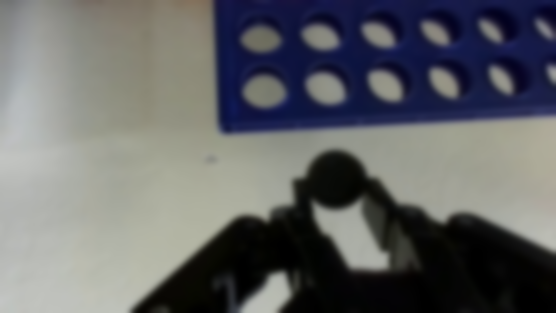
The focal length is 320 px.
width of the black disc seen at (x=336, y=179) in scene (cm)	3.0
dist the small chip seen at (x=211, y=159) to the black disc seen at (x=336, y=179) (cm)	21.7
